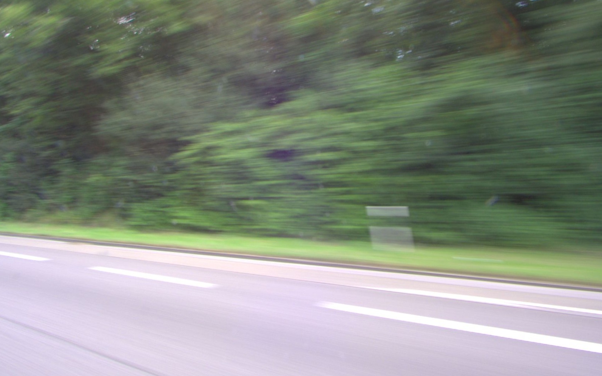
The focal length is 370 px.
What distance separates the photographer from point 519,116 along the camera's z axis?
9049 mm

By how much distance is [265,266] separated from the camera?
27.8ft

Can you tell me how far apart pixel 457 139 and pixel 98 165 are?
764 inches

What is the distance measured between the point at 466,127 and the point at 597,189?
10.2ft

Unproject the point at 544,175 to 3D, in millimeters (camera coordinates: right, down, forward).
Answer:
(5809, -286, 9092)

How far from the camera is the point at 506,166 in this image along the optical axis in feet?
30.7

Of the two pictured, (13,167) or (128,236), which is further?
(13,167)

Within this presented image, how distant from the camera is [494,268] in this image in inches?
288

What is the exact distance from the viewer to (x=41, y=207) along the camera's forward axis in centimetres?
2102

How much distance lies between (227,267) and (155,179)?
9.25 m

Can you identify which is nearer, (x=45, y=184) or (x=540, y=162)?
(x=540, y=162)

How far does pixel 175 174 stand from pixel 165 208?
5.09 feet

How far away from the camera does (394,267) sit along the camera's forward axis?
8013mm

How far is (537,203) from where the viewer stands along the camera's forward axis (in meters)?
9.40

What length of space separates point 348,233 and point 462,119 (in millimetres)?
4277

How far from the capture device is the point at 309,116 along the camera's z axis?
1277 cm

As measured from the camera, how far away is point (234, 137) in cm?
1537

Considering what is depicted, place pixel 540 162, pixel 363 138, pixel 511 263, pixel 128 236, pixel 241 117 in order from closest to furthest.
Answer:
pixel 511 263 → pixel 540 162 → pixel 363 138 → pixel 128 236 → pixel 241 117

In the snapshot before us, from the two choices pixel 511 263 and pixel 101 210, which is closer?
pixel 511 263

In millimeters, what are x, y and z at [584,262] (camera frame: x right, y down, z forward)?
(5636, 1438, 7552)

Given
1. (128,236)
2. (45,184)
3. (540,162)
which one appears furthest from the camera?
(45,184)

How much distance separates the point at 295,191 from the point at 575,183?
7788 mm

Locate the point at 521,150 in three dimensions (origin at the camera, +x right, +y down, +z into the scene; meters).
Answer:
(5.41, -0.88, 9.32)
